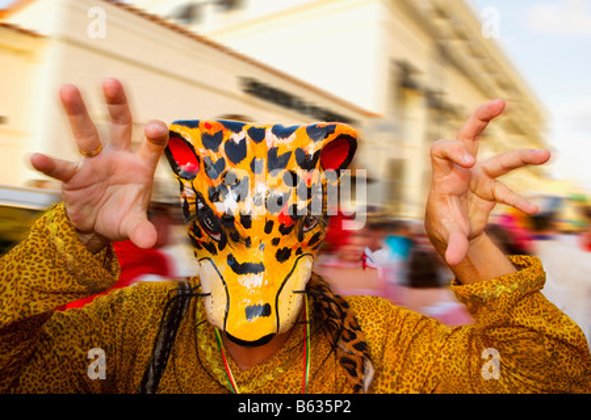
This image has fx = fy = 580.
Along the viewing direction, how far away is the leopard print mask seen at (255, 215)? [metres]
Estimated at 0.724 metres.
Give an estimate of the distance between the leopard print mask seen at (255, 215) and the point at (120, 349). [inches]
They're about 10.6 inches apart.
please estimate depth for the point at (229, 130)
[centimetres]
It's 76.9 centimetres away.
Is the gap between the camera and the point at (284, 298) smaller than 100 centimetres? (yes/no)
yes
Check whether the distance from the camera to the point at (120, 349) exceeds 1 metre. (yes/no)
no
